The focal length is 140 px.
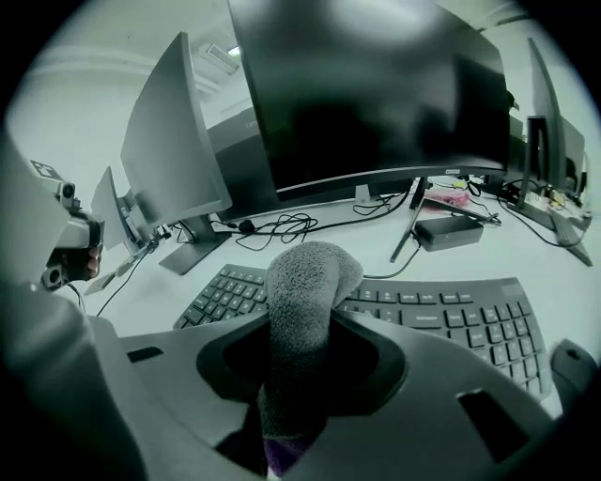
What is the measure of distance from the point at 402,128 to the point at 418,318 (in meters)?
0.228

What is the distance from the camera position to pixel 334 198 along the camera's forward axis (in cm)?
42.6

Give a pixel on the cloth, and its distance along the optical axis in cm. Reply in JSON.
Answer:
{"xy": [303, 299], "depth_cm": 8.3}

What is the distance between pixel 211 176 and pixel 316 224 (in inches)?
9.28

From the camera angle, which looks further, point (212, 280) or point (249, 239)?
point (249, 239)

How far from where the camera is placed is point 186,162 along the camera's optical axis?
0.171 m

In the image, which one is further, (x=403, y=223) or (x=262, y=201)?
(x=262, y=201)

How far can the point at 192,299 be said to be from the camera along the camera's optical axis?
7.79 inches

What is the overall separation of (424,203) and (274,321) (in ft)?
1.248

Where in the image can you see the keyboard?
[449,319]

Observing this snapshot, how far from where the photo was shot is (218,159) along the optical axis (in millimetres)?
381

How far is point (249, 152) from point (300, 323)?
453mm

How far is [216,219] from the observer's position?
51.8 centimetres

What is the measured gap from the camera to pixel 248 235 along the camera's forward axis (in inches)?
14.63

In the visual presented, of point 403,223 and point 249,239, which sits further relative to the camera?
point 249,239

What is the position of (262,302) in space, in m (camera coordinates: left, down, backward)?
(0.044, 0.069, -0.146)

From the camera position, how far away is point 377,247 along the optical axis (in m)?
0.216

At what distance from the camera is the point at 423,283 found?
113mm

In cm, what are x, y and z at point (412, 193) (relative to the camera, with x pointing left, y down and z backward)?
(-35.4, -15.2, -37.8)
